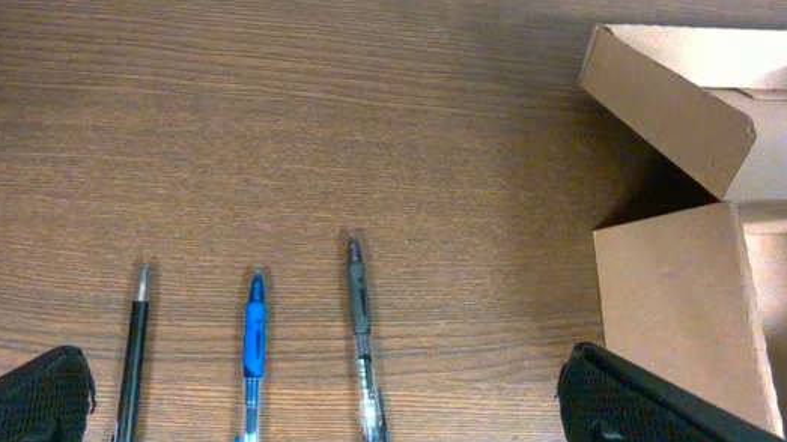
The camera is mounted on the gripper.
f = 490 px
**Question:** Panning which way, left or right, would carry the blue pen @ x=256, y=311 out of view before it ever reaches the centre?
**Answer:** Right.

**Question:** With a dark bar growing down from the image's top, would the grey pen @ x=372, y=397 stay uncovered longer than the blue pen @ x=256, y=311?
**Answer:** Yes.

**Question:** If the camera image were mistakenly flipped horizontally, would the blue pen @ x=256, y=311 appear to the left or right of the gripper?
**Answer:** Right.

